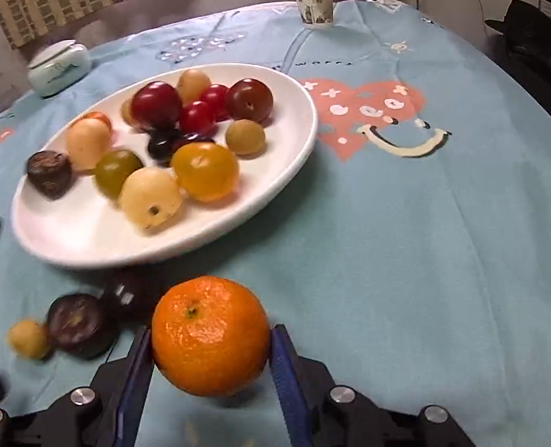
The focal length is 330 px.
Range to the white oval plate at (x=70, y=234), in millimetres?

Looks like 205 millimetres.

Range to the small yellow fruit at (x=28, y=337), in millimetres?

Looks like 136 millimetres.

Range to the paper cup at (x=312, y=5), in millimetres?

Looks like 449 millimetres.

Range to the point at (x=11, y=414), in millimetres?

Looks like 116 millimetres.

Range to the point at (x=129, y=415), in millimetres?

Looks like 66 millimetres.

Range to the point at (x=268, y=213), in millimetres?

Looks like 205 millimetres.

